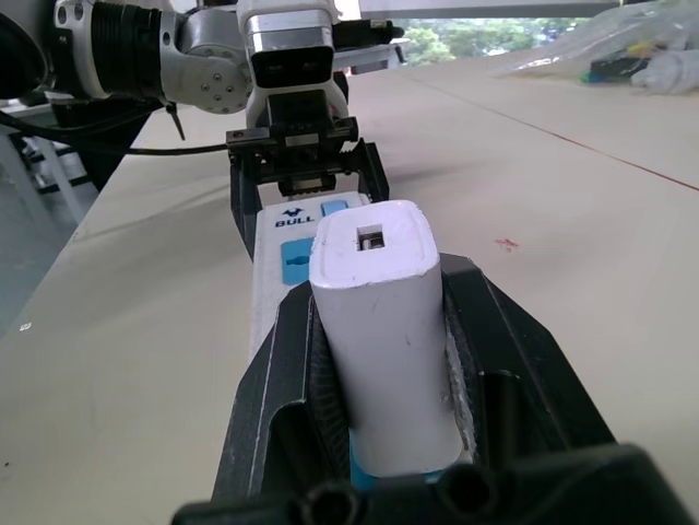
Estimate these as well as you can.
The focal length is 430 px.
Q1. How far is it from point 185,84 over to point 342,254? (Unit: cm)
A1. 25.4

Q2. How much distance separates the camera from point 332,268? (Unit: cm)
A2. 7.4

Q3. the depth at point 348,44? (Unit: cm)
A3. 20.8

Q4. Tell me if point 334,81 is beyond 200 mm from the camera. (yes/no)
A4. Yes.

